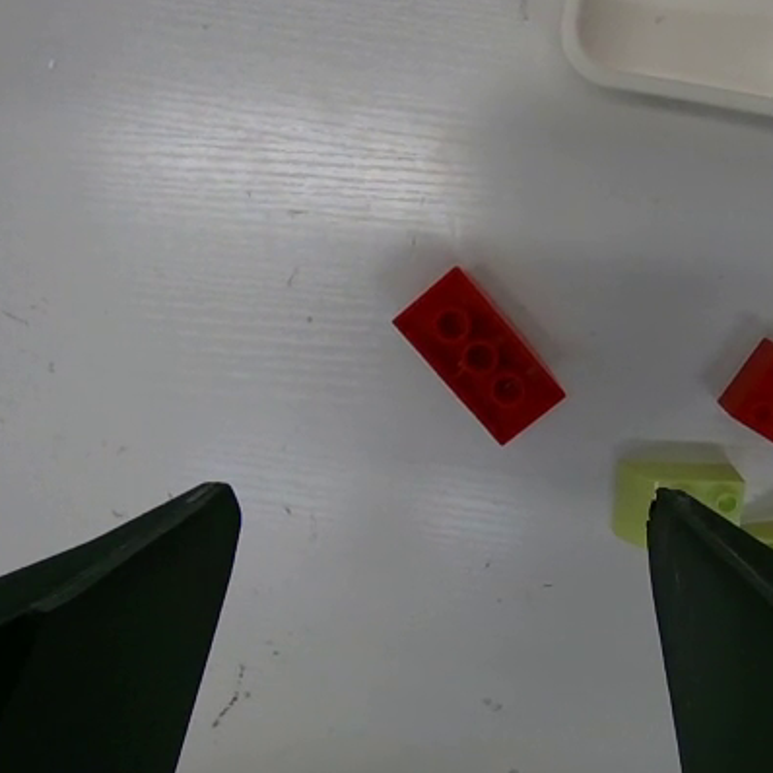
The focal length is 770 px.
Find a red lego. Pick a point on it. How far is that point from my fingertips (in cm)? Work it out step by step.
Where the fingertips would meet: at (429, 504), depth ~ 14.9 cm
Red lego: at (453, 325), depth ~ 28.1 cm
Forward = object depth - fingertip depth = 28.1 - 14.9 = 13.2 cm
Right of the fingertips ~ 0.4 cm
Down from the fingertips ~ -5.1 cm
Straight-line distance = sqrt(forward**2 + right**2 + down**2) = sqrt(13.2**2 + 0.4**2 + (-5.1)**2) = 14.2 cm
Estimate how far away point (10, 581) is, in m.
0.097
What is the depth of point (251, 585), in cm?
34.0
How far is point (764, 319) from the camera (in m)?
0.294
